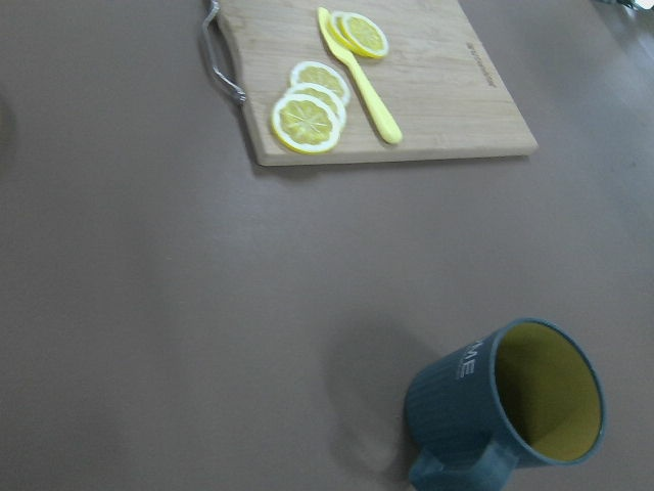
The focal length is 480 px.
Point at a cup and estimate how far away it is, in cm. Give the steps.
Pixel: (514, 401)
Edges: (411, 436), (596, 375)
Apparent size = sqrt((596 - 411)^2 + (436 - 375)^2) = 195 px
Real size ≈ 12.2 cm
Depth = focal length * real size / apparent size = 480 * 12.2 / 195 = 30.0 cm
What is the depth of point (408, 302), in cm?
38.1
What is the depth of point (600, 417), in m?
0.275
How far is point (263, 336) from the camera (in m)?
0.320
